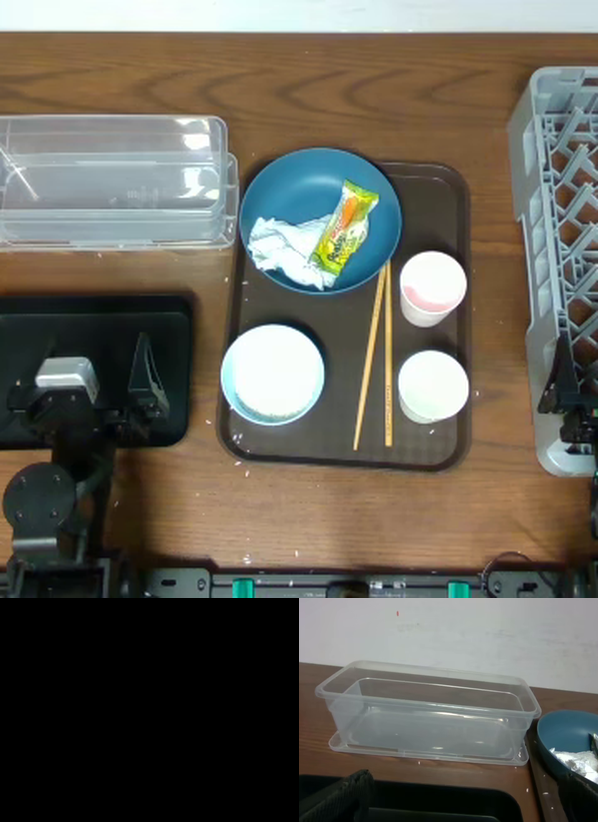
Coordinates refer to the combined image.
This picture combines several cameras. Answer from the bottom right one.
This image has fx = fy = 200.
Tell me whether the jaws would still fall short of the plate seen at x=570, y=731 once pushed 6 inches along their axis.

yes

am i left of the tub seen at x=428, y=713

no

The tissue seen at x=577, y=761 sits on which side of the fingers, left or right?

Confirmed: right.

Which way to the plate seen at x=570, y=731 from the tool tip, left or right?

From what I can see, right.

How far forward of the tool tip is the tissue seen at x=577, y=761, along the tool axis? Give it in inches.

Close to 6.7 inches.

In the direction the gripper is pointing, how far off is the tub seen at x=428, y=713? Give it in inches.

About 8.0 inches, forward only.

